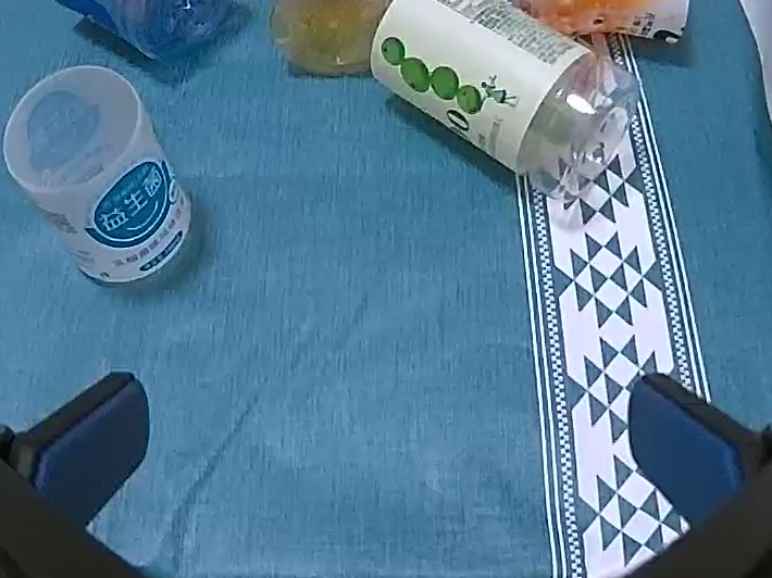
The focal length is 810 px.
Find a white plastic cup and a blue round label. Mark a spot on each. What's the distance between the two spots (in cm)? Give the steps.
White plastic cup: pixel (79, 139), depth ≈ 30.5 cm
Blue round label: pixel (134, 208), depth ≈ 30.2 cm
Gap in the image plane ≈ 3.6 cm
Depth gap = 30.5 − 30.2 = 0.3 cm
Straight-line distance = √(gap in the image plane² + depth gap²) = √(3.6² + 0.3²) = 3.6 cm
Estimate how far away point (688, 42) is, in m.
0.41
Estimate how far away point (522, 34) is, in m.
0.33
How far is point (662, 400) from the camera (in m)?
0.12
